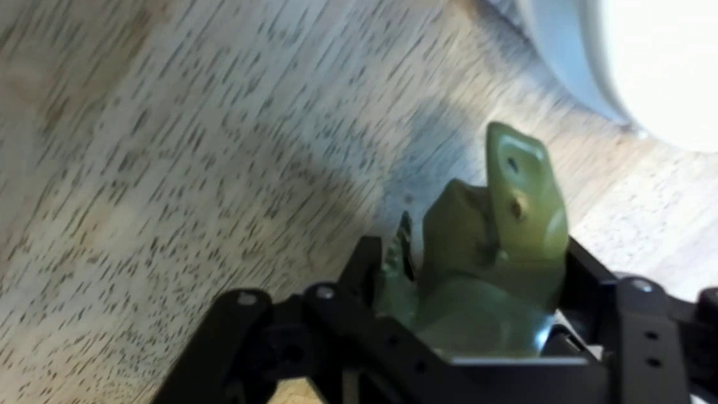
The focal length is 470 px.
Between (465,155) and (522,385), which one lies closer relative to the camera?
(522,385)

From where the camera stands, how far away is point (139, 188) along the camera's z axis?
0.499 ft

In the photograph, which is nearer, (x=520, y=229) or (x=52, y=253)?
(x=520, y=229)

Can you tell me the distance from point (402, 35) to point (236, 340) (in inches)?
4.13

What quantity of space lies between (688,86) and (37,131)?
184mm

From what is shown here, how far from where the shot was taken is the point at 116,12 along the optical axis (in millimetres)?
125

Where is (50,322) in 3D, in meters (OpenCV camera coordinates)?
(-0.108, 0.042, 0.169)

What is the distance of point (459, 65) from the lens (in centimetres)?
16.2

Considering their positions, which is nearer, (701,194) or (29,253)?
(29,253)

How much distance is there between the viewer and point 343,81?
0.15 meters

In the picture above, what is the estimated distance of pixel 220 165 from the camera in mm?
156

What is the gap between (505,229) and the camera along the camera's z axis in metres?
0.13

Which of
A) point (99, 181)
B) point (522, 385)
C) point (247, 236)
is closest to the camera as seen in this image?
point (522, 385)

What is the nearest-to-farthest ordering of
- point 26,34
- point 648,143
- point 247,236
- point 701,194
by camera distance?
1. point 26,34
2. point 247,236
3. point 648,143
4. point 701,194

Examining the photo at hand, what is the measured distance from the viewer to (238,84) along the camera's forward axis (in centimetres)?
14.3

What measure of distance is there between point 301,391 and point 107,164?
143 mm

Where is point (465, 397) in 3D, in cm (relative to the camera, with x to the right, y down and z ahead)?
(1.7, 3.2, 7.5)

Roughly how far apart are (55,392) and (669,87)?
0.778ft

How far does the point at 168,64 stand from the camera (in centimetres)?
13.5

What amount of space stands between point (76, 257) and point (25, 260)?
1.4cm

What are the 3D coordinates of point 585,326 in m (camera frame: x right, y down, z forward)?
(0.065, 0.036, 0.131)

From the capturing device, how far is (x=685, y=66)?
125 mm

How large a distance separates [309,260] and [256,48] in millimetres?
86
